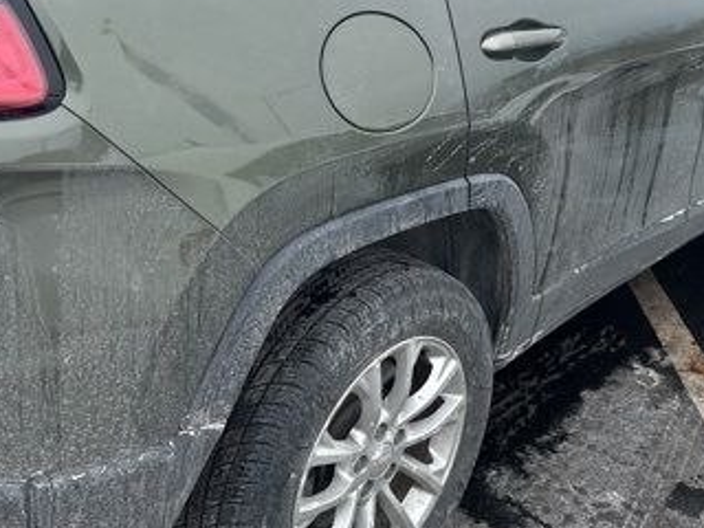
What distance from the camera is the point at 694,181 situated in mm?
3233

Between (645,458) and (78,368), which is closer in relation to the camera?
(78,368)

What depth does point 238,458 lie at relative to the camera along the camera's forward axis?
2.00m

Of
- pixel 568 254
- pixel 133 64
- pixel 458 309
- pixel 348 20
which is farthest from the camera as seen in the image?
pixel 568 254

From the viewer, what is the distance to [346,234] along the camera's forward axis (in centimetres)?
199

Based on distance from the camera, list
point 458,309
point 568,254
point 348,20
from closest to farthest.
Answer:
1. point 348,20
2. point 458,309
3. point 568,254

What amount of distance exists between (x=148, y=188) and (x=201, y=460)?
1.70ft

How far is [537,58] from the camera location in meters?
2.35

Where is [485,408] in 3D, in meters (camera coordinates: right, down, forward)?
(0.32, 0.34, 2.55)

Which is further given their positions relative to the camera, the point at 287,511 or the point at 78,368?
the point at 287,511

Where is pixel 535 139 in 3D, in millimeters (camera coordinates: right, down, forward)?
(418, -283, 2404)

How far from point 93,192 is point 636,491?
194cm

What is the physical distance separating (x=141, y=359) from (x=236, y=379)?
0.21 meters

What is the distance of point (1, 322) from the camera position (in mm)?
1596

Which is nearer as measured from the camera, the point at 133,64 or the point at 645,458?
the point at 133,64

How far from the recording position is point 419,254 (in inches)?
95.1

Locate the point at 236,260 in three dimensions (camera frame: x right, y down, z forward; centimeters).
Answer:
(-19, -1, 180)

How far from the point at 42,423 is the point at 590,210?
1.58m

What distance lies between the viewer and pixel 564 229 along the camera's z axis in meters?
2.69

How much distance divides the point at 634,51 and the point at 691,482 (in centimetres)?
123

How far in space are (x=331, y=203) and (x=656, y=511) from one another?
148 centimetres

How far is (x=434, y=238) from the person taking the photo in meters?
2.42

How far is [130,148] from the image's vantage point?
1.62m
